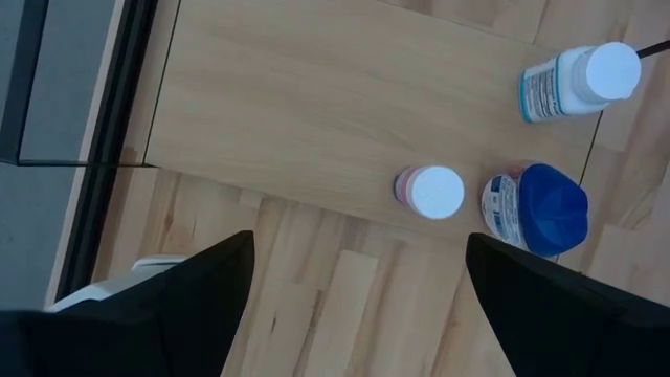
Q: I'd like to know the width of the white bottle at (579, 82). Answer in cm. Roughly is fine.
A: 5
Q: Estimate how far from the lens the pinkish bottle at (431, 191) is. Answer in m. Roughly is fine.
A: 0.24
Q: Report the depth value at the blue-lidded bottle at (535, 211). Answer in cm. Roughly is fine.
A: 23
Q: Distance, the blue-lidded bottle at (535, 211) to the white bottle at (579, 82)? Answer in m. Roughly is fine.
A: 0.10
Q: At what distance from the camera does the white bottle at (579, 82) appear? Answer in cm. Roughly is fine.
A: 24
